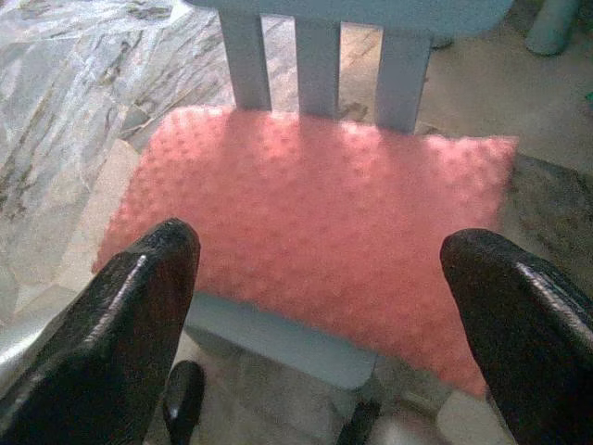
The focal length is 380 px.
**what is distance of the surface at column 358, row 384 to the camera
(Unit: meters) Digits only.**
0.349

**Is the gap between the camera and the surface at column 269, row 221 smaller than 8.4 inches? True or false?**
False.

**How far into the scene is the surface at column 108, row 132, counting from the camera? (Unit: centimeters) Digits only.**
99.8

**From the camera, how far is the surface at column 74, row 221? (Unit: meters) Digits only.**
0.877

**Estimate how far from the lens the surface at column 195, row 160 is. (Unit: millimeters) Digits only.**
413

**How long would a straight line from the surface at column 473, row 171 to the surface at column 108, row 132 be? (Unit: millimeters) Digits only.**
953

